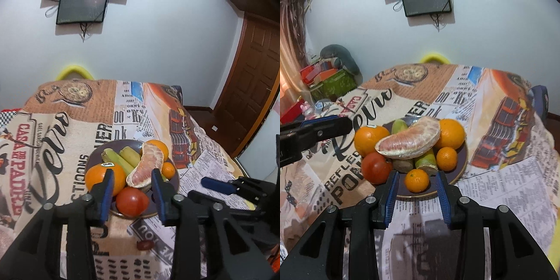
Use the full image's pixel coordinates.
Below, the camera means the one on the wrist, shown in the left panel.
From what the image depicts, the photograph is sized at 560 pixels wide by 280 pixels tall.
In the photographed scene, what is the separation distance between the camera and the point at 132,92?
1.672ft

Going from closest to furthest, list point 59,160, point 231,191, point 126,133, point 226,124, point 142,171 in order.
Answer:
1. point 231,191
2. point 142,171
3. point 59,160
4. point 126,133
5. point 226,124

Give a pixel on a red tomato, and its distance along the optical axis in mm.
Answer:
(132, 201), 176 mm

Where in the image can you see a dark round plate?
(174, 183)

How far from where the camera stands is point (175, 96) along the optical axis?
57.8cm

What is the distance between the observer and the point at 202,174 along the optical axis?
30.9 cm

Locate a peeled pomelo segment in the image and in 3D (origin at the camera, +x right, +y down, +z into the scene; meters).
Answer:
(147,168), at (0.013, 0.046, 0.214)

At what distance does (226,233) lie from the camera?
0.045 meters

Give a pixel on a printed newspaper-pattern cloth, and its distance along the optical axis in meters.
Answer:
(51,133), 0.264 meters

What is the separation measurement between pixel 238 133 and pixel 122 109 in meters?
1.998

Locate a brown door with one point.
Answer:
[260, 71]

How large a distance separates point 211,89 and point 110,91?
1.931 metres

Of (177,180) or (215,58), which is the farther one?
(215,58)

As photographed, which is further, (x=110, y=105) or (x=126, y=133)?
(x=110, y=105)

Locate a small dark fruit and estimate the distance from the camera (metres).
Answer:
(145, 244), 0.160 metres

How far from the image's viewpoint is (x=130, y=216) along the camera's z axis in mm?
178

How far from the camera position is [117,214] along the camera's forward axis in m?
0.184

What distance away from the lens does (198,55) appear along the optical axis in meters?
1.304

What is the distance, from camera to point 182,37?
1.076 metres

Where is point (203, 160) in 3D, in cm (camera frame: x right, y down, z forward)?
(18.1, 5.8, 34.3)

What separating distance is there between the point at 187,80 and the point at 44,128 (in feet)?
5.609

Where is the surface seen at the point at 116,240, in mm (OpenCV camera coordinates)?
(-36, 163, 167)

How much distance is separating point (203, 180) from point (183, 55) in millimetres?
1552
